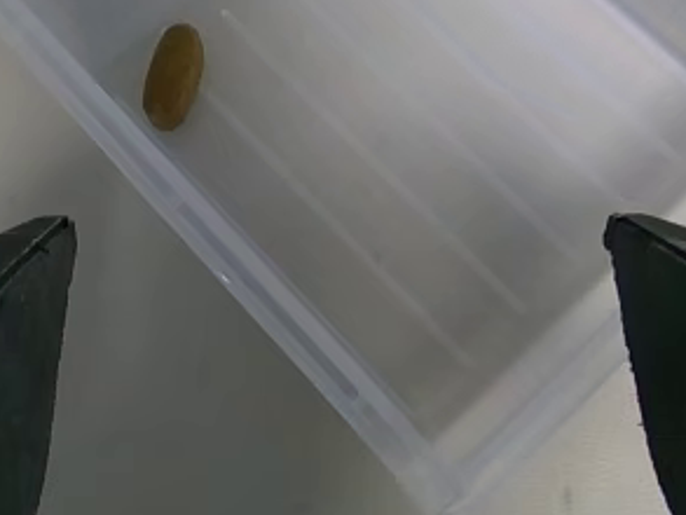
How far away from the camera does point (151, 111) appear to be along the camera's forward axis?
166 mm

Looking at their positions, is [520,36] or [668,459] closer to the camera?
[668,459]

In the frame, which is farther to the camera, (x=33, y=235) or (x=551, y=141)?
(x=551, y=141)

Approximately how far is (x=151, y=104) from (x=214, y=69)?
1.6cm

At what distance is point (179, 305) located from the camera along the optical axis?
163 millimetres

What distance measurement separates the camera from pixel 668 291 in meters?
0.112

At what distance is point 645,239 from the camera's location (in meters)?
0.117

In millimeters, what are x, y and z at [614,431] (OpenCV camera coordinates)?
(44, 28, 158)

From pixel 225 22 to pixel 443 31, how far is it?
0.042m

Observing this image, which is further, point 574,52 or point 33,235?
point 574,52

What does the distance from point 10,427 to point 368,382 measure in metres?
0.074

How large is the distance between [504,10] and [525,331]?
62mm

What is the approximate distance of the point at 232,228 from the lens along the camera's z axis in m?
0.166

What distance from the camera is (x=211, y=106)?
172mm

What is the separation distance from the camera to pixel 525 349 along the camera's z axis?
16.1 centimetres

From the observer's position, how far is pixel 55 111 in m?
0.173

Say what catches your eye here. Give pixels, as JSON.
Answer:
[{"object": "clear square plastic box", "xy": [471, 83]}]

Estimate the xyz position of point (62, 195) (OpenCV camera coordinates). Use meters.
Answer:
(-0.053, -0.012, 0.168)
